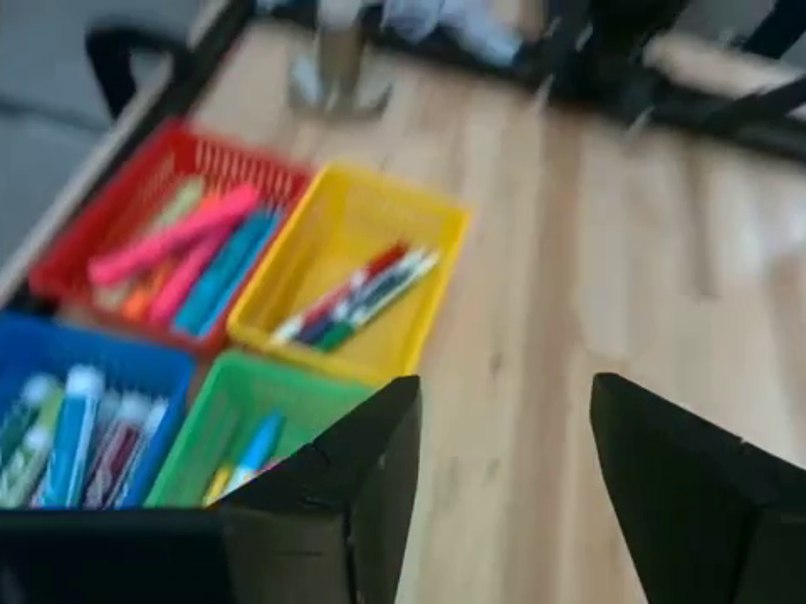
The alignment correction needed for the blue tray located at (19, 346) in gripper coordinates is 25.8 cm left and 6.8 cm down.
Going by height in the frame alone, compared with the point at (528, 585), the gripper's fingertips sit higher.
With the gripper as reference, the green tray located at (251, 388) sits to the left.
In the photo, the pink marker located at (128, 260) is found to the left of the gripper.
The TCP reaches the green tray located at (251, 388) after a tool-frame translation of 13.6 cm left, 9.9 cm down and 18.8 cm forward.
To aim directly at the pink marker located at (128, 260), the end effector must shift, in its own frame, down.
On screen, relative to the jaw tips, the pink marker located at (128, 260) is higher.
